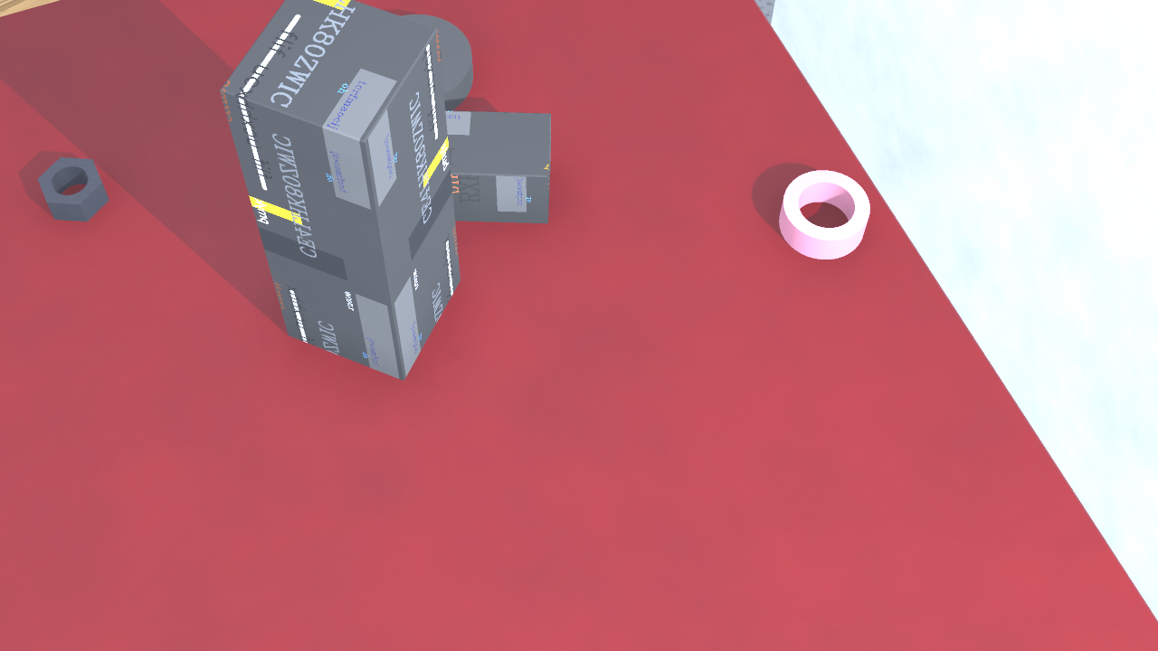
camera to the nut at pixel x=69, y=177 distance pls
Roughly 87.6 centimetres.
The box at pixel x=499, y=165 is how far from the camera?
Roughly 83.9 centimetres.
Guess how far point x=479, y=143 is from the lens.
Roughly 84.7 centimetres.
